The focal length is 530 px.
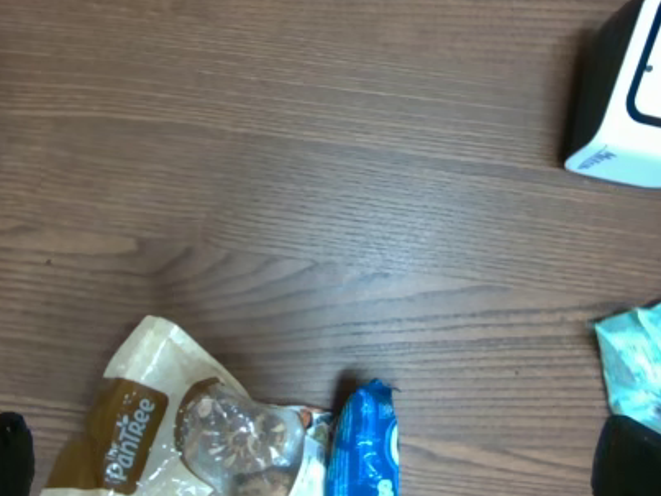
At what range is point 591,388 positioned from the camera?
0.413m

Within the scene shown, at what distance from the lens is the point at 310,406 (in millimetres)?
389

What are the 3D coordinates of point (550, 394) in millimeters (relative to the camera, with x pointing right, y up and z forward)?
(167, -112, 409)

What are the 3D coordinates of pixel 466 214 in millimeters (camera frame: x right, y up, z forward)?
(104, 26, 413)

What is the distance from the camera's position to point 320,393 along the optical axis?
1.288ft

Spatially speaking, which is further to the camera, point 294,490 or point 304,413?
point 304,413

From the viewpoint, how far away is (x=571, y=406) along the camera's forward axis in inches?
16.15

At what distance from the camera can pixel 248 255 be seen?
395 millimetres

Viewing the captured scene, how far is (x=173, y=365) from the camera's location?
1.141 ft

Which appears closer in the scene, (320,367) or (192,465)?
(192,465)

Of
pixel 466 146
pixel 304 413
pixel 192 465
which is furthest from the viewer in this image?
pixel 466 146

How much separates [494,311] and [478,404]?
0.235ft

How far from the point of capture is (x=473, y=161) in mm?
416

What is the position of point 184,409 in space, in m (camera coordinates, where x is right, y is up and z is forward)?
(-0.095, -0.105, 0.340)

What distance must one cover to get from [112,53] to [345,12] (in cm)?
18.1

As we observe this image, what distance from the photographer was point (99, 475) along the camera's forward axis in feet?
1.075

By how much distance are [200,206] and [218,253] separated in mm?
38

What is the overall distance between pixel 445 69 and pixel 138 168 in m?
0.247

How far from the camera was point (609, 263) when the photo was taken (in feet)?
1.382

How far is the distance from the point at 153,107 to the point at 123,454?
9.68 inches

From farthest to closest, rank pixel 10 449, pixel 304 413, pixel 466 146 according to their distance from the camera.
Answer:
1. pixel 466 146
2. pixel 304 413
3. pixel 10 449

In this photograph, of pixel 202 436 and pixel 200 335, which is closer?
pixel 202 436
